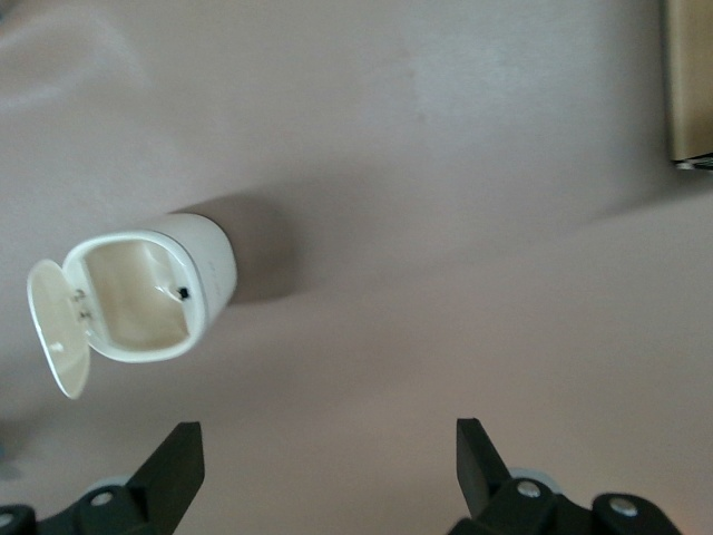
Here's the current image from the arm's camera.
**Which of the point at column 518, row 95 and the point at column 6, row 288 is the camera farther from? Reply in plain English.**
Between the point at column 518, row 95 and the point at column 6, row 288, the one lying at greater depth is the point at column 6, row 288.

